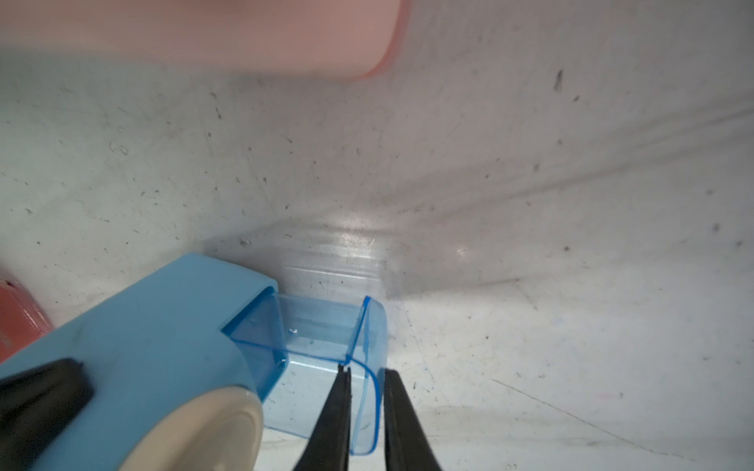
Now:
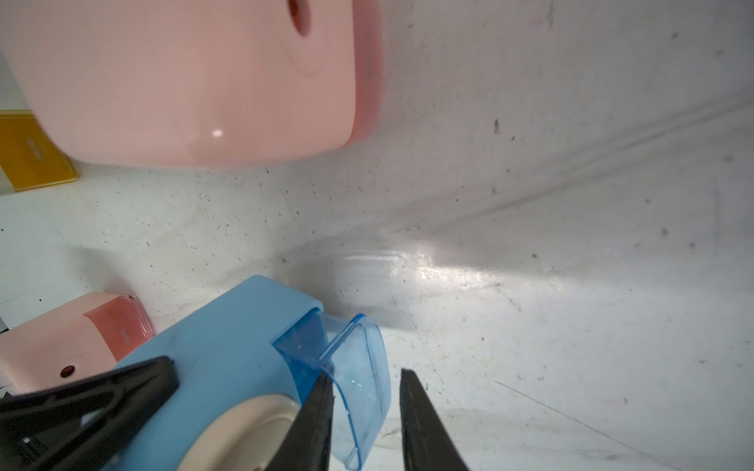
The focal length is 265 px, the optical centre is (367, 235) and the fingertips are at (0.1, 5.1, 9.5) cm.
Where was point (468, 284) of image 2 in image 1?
[482, 279]
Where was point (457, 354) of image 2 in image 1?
[455, 352]
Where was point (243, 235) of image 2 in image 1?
[182, 206]
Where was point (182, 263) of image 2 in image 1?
[87, 240]
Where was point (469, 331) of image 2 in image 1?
[472, 329]
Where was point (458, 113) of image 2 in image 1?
[515, 53]
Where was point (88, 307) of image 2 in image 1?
out of view
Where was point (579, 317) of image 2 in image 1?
[597, 316]
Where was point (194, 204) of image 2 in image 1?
[102, 158]
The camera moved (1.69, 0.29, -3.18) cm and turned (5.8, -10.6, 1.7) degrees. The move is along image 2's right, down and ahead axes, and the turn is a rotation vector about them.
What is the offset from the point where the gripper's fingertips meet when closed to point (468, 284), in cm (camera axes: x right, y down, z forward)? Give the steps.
In image 1: (482, 279)
Lens distortion: small
With the camera's turn undone = (482, 279) rotated by (-5.8, 10.6, -1.7) degrees = (552, 309)
Shift in x = 552 - 468 = 84 px
Pixels from centre = 552 - 367 = 185 px
Depth = (focal length * move right - pixels from centre * move ahead) / shift = (265 * 1.69 - 185 * (-3.18)) / 84 = (447.85 - (-588.3)) / 84 = 1036.15 / 84 = 12.3 cm
Right of the camera = (x - centre x) * depth / focal length = (468 - 367) * 12.3 / 265 = 4.7 cm
Down from the camera = (y - centre y) * depth / focal length = (284 - 235) * 12.3 / 265 = 2.3 cm
Offset = (right, down, depth) - fingertips = (4.7, 2.3, 12.3) - (0.1, 5.1, 9.5) = (4.6, -2.8, 2.8) cm
Would the fingertips close on that exact spot? no
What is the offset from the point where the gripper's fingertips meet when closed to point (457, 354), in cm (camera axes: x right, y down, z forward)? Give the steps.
In image 1: (455, 352)
Lens distortion: small
With the camera's turn undone = (455, 352) rotated by (-5.8, 10.6, -1.7) degrees = (525, 394)
Shift in x = 525 - 457 = 68 px
Pixels from centre = 525 - 367 = 158 px
Depth = (focal length * move right - pixels from centre * move ahead) / shift = (265 * 1.69 - 158 * (-3.18)) / 68 = (447.85 - (-502.44)) / 68 = 950.29 / 68 = 14.0 cm
Right of the camera ≈ 4.8 cm
Down from the camera ≈ 5.9 cm
Offset = (right, down, depth) - fingertips = (4.8, 5.9, 14.0) - (0.1, 5.1, 9.5) = (4.7, 0.8, 4.5) cm
Would the fingertips close on that exact spot? no
